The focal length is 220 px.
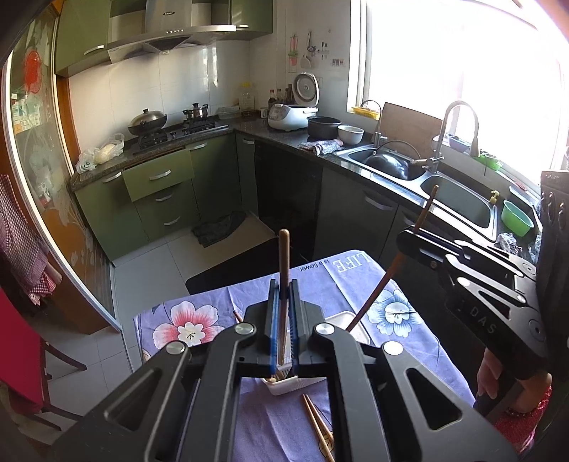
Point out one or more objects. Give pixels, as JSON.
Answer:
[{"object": "brown chopstick", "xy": [283, 270]}]

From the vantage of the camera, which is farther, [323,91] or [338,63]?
[323,91]

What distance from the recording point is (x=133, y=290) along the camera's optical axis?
1.276 meters

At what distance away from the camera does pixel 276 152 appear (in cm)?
119.8

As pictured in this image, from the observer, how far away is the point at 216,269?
1466 mm

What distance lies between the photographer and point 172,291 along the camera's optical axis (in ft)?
4.287

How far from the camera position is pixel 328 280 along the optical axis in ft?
1.696

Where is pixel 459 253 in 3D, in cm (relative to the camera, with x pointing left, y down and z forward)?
(-13.3, 1.5, 12.4)

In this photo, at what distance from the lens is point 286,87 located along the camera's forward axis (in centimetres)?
153.9

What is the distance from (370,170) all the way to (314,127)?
491 mm

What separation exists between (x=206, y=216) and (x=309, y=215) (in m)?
0.963

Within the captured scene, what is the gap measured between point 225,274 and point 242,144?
0.938 metres

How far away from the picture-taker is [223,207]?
1826 millimetres

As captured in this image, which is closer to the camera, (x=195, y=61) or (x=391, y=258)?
(x=391, y=258)

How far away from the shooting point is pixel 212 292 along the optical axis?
1.598 ft

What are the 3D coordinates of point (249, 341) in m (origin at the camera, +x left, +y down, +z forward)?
(0.012, 0.041, 0.075)

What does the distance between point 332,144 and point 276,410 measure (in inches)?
42.96

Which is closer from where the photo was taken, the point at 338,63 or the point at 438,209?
the point at 438,209
